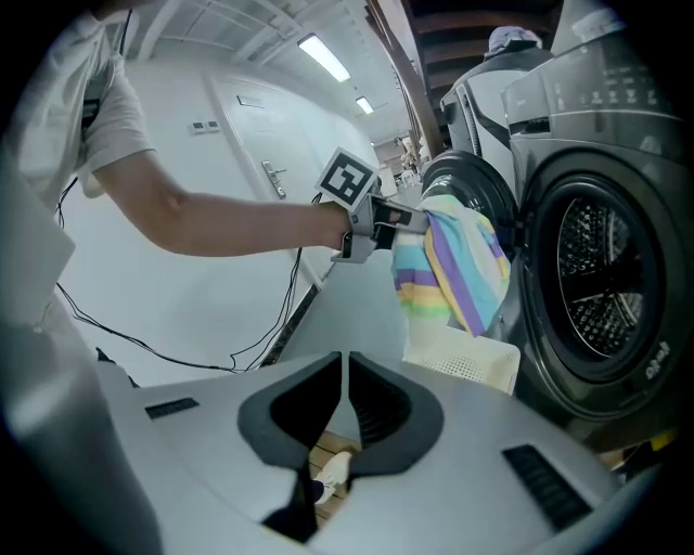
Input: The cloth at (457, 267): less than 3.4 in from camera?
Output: No
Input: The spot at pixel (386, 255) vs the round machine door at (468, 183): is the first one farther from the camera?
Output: Yes
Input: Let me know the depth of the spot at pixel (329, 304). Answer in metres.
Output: About 1.25 m
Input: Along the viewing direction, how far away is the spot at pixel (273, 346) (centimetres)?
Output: About 96 cm
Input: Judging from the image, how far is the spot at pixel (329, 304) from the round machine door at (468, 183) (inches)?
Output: About 44 in
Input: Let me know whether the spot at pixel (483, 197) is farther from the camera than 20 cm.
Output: Yes
